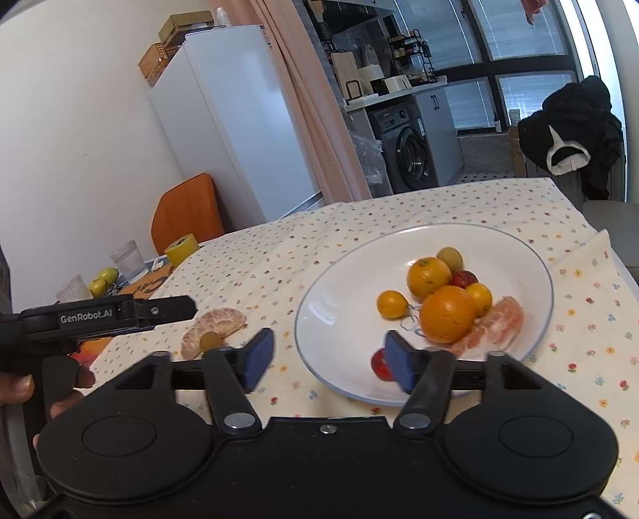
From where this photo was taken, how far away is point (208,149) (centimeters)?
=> Approx. 108.0 centimeters.
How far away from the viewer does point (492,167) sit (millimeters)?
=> Approx. 2300 millimeters.
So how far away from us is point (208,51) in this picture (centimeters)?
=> Approx. 84.7 centimeters.
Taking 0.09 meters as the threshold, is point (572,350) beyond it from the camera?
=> Yes.
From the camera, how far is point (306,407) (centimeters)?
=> Approx. 20.3 centimeters.
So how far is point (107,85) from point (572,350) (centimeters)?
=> Approx. 178.1 centimeters.
